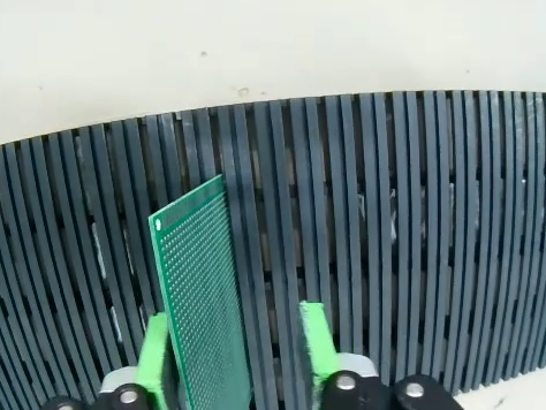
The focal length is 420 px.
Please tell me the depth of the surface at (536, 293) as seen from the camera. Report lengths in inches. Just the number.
8.4

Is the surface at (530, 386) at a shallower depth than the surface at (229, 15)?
no

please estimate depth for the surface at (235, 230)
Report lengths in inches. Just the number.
7.4

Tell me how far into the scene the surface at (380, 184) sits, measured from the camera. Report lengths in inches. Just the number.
7.5

